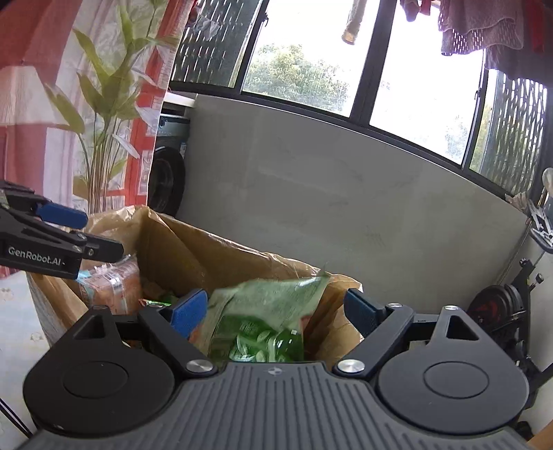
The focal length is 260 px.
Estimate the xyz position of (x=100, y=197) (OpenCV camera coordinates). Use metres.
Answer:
(-0.477, -0.085, 0.584)

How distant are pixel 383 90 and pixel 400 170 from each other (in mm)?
484

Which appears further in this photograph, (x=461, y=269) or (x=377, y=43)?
(x=461, y=269)

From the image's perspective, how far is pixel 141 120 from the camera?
627 mm

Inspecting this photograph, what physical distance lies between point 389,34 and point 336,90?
1.738 ft

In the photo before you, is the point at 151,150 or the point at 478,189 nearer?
the point at 151,150

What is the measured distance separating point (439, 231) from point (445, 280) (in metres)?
0.337

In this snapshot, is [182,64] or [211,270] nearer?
[211,270]

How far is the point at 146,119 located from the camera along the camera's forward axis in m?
0.641

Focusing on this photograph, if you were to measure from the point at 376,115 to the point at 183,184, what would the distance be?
1.146m

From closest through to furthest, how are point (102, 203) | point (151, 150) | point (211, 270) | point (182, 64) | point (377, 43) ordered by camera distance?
1. point (211, 270)
2. point (102, 203)
3. point (151, 150)
4. point (377, 43)
5. point (182, 64)

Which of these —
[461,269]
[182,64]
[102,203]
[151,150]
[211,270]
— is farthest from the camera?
[182,64]

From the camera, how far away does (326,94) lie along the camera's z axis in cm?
130.5

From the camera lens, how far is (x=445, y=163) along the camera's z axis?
1233 millimetres

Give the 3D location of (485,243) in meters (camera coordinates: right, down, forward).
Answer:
(1.306, 0.088, 1.209)

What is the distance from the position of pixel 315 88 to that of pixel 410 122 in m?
0.585

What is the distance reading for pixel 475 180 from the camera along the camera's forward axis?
3.956 ft

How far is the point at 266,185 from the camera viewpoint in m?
1.377

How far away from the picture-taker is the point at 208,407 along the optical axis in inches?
1.66

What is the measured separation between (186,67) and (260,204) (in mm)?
1090

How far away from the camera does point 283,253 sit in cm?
148.5

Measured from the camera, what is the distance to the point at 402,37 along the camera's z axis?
108.4 centimetres

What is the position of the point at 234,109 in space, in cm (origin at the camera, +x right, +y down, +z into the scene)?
(-21.8, -64.6, 128.3)
